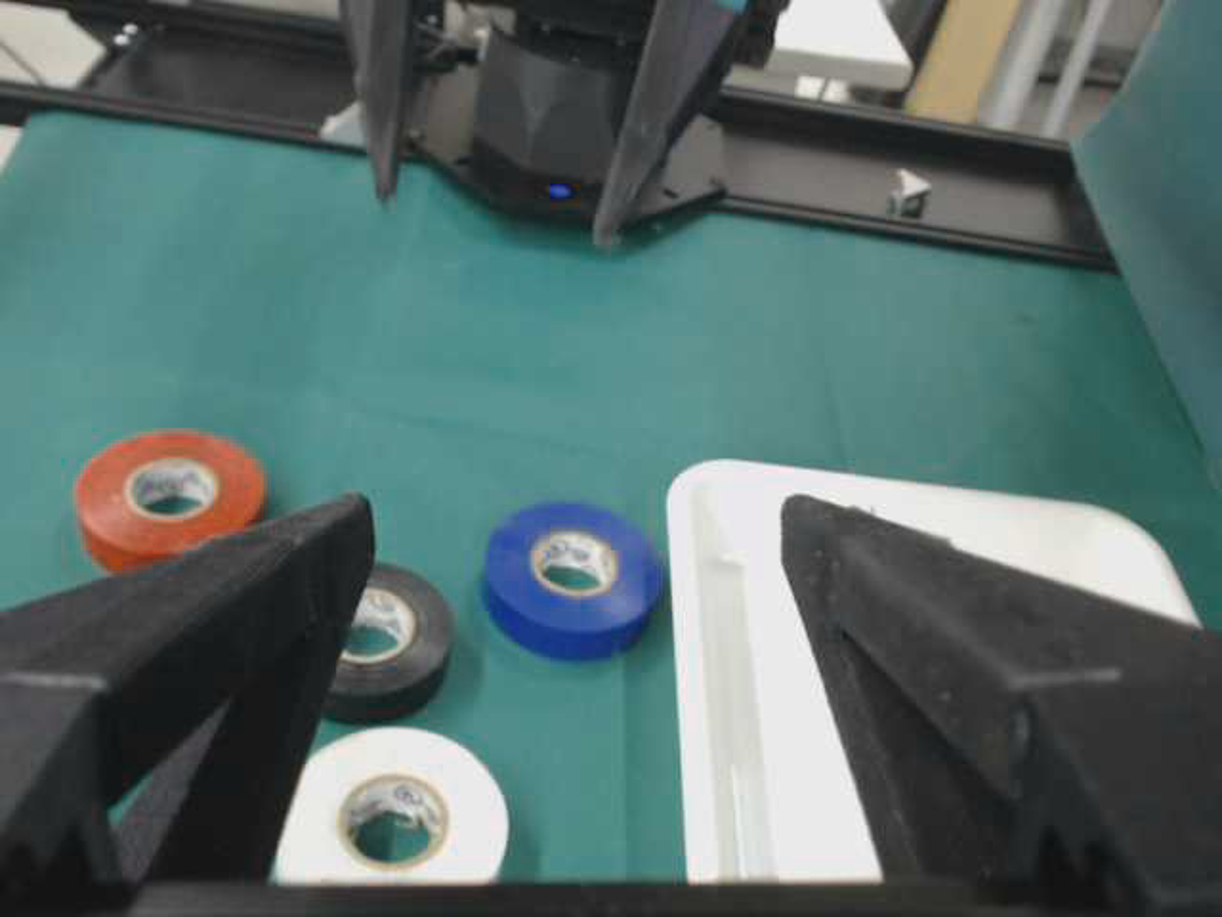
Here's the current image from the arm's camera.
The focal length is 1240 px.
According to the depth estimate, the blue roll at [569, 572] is 50.8 cm from the camera.
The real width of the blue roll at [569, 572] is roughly 7.1 cm.
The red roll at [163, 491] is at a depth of 49.5 cm.
